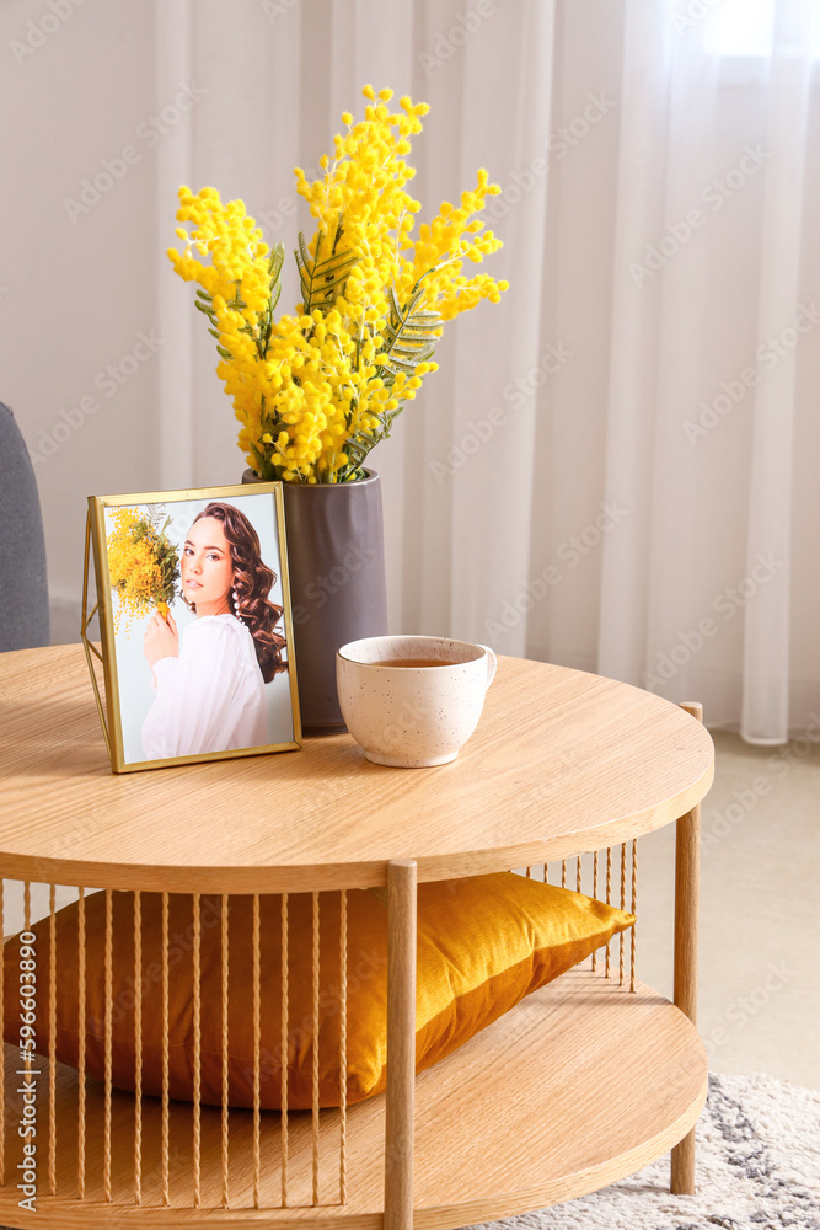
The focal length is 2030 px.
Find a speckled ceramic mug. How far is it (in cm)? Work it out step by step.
Position in the image: (412, 696)
Endpoints: (339, 704), (488, 686)
Span in the image = √((488 − 339)² + (704 − 686)²) = 150 px
Actual span ≈ 10.2 cm
Depth = focal length × actual span / span in the image = 2030 × 10.2 / 150 = 138.0 cm
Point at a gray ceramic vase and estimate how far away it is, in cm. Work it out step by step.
Position in the image: (333, 581)
Endpoints: (323, 728), (338, 482)
Span in the image = √((338 − 323)² + (728 − 482)²) = 246 px
Actual span ≈ 17.8 cm
Depth = focal length × actual span / span in the image = 2030 × 17.8 / 246 = 146.9 cm
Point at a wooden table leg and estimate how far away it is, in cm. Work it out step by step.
Position in the image: (689, 958)
Endpoints: (681, 1194), (692, 704)
Span in the image = √((692 − 681)² + (1194 − 704)²) = 490 px
Actual span ≈ 36.8 cm
Depth = focal length × actual span / span in the image = 2030 × 36.8 / 490 = 152.5 cm
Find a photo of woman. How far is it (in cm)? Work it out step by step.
Position in the image: (197, 624)
Endpoints: (192, 491), (204, 757)
Span in the image = √((204 − 192)² + (757 − 491)²) = 266 px
Actual span ≈ 18.3 cm
Depth = focal length × actual span / span in the image = 2030 × 18.3 / 266 = 139.7 cm
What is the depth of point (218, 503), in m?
1.410
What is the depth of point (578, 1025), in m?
1.491
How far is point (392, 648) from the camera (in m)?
1.444
